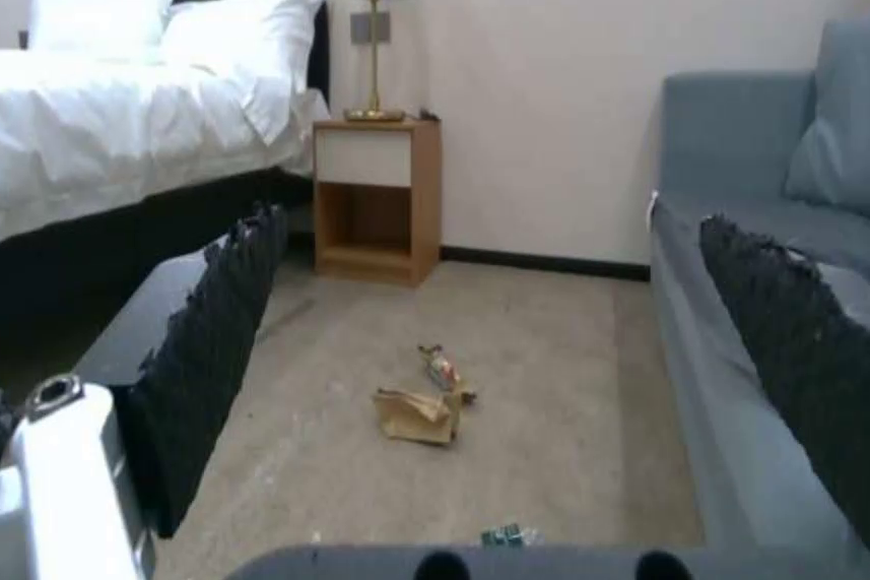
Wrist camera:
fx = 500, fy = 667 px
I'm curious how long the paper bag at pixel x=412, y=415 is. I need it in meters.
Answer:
Roughly 0.172 meters
